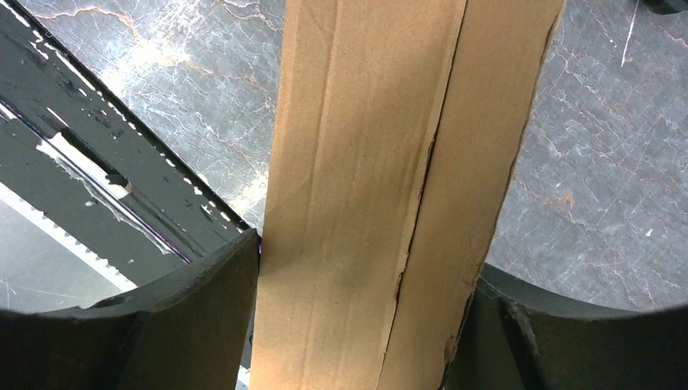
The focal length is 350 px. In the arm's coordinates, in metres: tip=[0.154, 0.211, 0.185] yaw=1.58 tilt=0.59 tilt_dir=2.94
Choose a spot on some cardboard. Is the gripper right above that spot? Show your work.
Cardboard: pixel (385, 198)
Where the gripper would land: (338, 235)
Offset right in the picture ≈ 0.017 m
Offset up in the picture ≈ 0.021 m
Picture right, in the arm's axes = (cos(yaw), sin(yaw)) = (cos(1.58), sin(1.58)) = (-0.009, 1.000)
Picture up, in the arm's axes = (-sin(yaw), cos(yaw)) = (-1.000, -0.009)
Move = offset right × picture right + offset up × picture up = 0.017 × (-0.009, 1.000) + 0.021 × (-1.000, -0.009) = (-0.021, 0.017) m
New position = tip + move = (0.154, 0.211) + (-0.021, 0.017) = (0.133, 0.228) m
Length of the move = √((-0.021)² + 0.017²) = 0.027 m
Lined up (within 0.02 m)? 0.027 ≥ 0.02, so no
